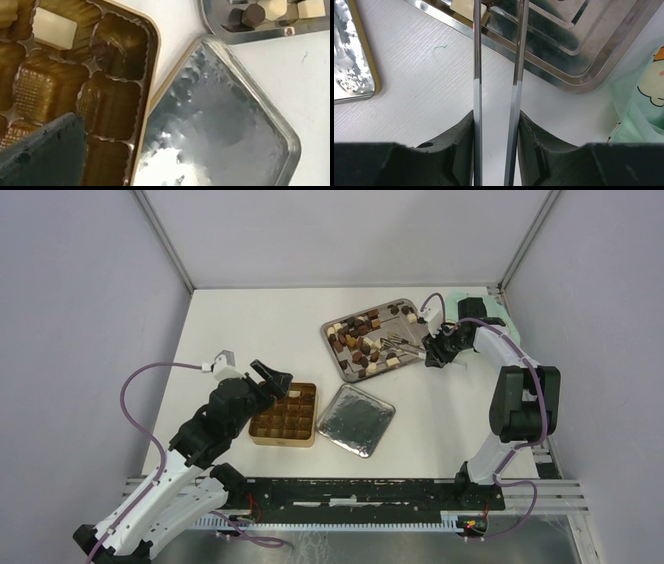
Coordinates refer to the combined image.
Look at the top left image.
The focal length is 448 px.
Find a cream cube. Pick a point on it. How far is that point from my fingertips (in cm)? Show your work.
Where the fingertips would meet: at (210, 122), depth ~ 14.9 cm
Cream cube: at (54, 27), depth ~ 30.3 cm
Ahead = object depth - fingertip depth = 30.3 - 14.9 = 15.4 cm
Right of the fingertips ~ -10.8 cm
Down from the fingertips ~ -4.5 cm
Straight-line distance = sqrt(ahead**2 + right**2 + down**2) = sqrt(15.4**2 + (-10.8)**2 + (-4.5)**2) = 19.3 cm
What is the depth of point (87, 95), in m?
0.31
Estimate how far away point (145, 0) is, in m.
0.39
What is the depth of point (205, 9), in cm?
42.3
